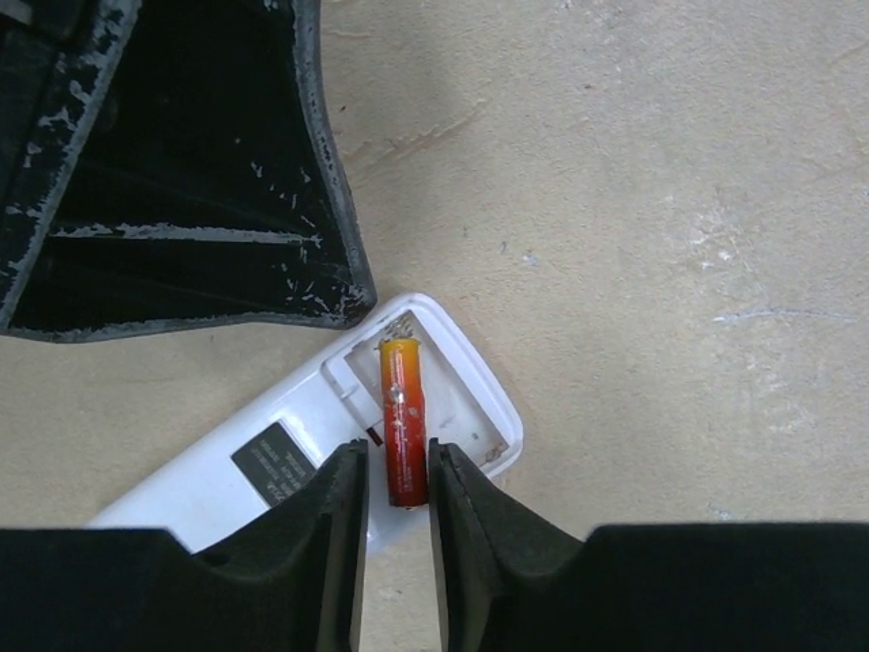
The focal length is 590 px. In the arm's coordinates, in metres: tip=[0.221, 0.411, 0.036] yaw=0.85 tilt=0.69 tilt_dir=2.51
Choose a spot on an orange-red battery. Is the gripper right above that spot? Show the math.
Orange-red battery: pixel (402, 390)
Going straight down, the gripper lands at: (399, 438)
Offset right in the picture ≈ 0.000 m
Offset up in the picture ≈ 0.012 m
Picture right, in the arm's axes = (cos(yaw), sin(yaw)) = (cos(0.85), sin(0.85)) = (0.660, 0.751)
Picture up, in the arm's axes = (-sin(yaw), cos(yaw)) = (-0.751, 0.660)
Move = offset right · picture right + offset up · picture up = 0.000 · (0.660, 0.751) + 0.012 · (-0.751, 0.660) = (-0.009, 0.008) m
Goal = tip + move = (0.221, 0.411) + (-0.009, 0.008) = (0.212, 0.419) m
Length of the move = √((-0.009)² + 0.008²) = 0.012 m
Lined up (within 0.02 m)? 0.012 < 0.02, so yes
